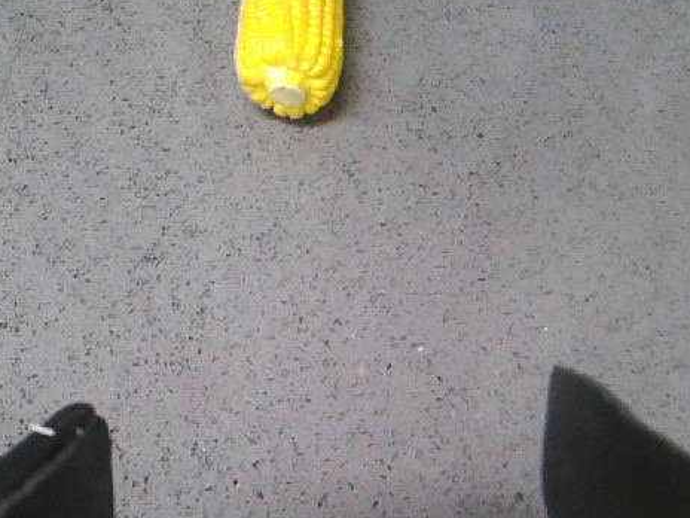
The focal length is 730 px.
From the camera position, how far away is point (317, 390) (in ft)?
0.953

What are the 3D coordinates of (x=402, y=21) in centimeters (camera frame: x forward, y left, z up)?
(40.5, -3.1, 13.1)

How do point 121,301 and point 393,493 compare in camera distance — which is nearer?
point 393,493

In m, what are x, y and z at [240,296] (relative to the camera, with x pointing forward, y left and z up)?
(0.310, 0.045, -0.016)

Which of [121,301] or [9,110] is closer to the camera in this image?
[121,301]

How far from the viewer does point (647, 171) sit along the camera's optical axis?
14.05 inches

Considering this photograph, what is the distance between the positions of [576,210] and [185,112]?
19.4 centimetres

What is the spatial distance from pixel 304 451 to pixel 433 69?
8.40 inches

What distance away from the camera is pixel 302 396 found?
289 millimetres

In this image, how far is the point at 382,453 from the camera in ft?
0.916

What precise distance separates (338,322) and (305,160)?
8.8 centimetres

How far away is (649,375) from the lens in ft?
0.989

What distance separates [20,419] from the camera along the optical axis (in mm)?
278

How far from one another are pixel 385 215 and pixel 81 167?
0.476ft

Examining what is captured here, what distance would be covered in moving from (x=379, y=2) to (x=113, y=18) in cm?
14.7

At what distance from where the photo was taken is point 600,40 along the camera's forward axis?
1.324 ft

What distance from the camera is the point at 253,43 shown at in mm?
333

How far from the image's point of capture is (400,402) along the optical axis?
29.0 cm

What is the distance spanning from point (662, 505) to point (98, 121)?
328 mm

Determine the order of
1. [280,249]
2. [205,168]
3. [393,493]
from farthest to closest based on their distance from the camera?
[205,168]
[280,249]
[393,493]

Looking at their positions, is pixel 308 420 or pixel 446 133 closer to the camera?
pixel 308 420

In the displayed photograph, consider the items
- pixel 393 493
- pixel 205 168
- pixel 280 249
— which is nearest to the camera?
pixel 393 493

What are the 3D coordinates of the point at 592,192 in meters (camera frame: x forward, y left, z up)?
(0.349, -0.116, 0.031)
